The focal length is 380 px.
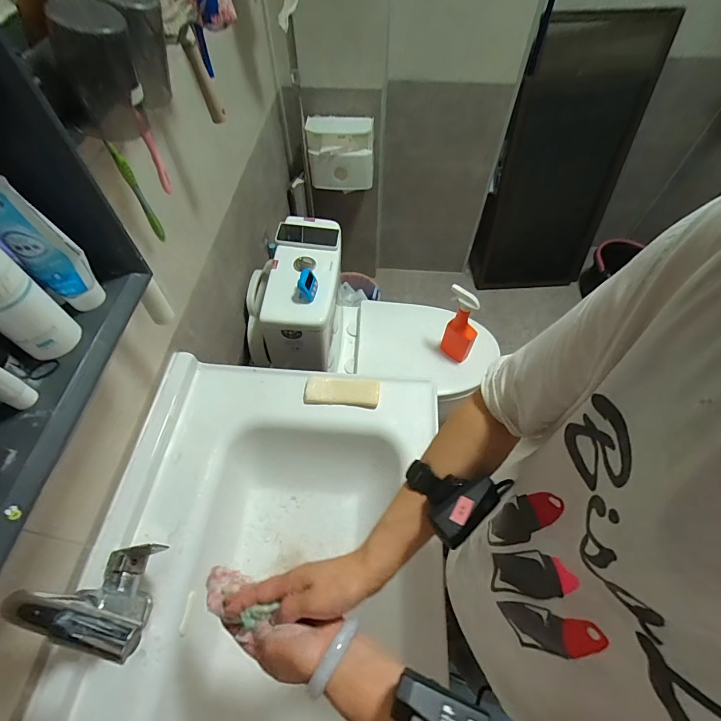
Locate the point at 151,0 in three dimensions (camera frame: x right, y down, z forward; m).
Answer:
(-0.206, -0.356, 0.378)

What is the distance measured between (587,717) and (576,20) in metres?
2.288

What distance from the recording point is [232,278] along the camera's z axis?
971 mm

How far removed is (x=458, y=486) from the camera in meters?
0.365

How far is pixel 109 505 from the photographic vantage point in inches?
22.36

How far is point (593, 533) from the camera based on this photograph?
272 mm

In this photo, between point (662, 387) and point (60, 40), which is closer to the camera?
point (662, 387)

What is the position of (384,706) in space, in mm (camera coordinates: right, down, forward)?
(20, 286, 316)

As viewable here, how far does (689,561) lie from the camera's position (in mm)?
206

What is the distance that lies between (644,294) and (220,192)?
0.855m

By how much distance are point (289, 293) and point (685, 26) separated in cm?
187.0

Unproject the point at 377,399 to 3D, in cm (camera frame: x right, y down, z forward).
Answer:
(3.2, 7.1, 70.3)

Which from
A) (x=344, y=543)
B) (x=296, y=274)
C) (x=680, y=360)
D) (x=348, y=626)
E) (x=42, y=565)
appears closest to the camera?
(x=680, y=360)

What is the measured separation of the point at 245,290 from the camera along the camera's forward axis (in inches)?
41.40

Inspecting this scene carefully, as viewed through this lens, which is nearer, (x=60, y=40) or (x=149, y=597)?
(x=60, y=40)

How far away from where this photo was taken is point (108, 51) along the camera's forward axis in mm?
357

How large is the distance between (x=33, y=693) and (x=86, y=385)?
1.289ft

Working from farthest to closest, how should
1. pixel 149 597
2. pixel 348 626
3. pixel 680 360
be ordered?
pixel 149 597, pixel 348 626, pixel 680 360

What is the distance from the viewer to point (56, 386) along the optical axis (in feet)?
1.147

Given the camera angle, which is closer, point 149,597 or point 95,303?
point 95,303

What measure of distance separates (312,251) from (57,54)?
0.641 meters

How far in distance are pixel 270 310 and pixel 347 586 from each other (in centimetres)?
61.6

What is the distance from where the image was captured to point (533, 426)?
0.350 meters
